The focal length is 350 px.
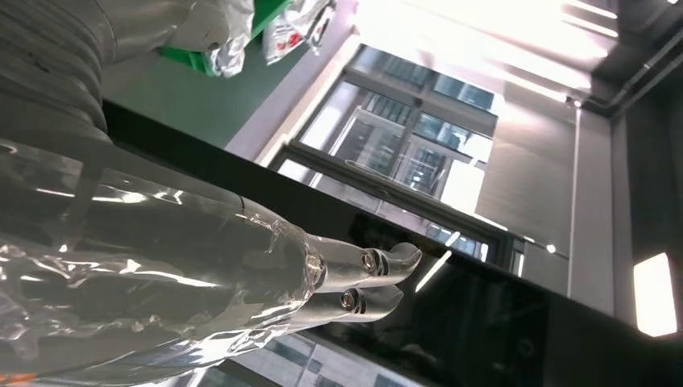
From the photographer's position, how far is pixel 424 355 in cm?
31.2

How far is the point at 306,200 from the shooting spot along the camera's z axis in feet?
1.268

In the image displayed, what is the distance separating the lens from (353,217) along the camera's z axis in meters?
0.380

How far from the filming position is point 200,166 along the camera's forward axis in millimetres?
399

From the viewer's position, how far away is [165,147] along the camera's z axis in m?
0.409
